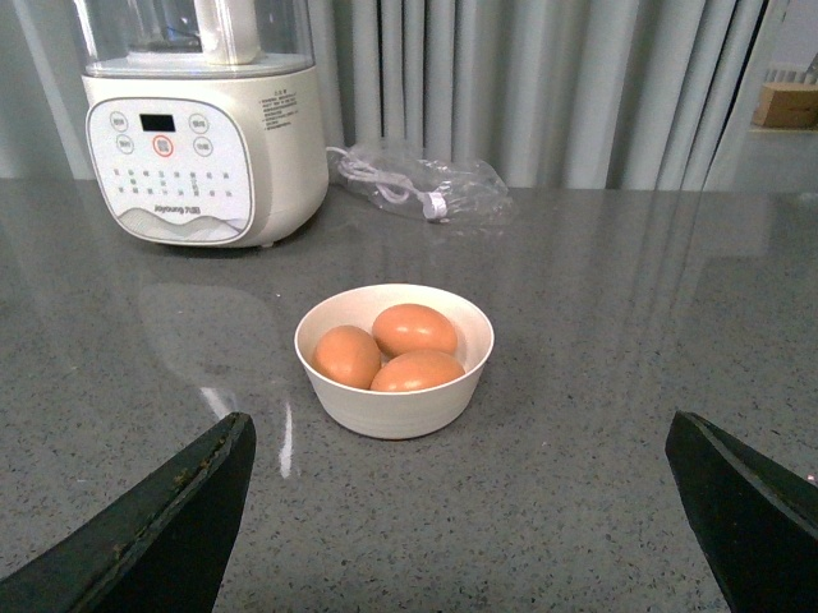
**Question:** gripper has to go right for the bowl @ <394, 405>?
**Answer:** no

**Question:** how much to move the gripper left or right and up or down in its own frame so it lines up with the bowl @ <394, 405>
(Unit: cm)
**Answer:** left 1.7 centimetres; down 10.7 centimetres

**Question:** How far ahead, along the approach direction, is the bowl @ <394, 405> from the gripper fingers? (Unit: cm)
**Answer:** roughly 13.2 centimetres

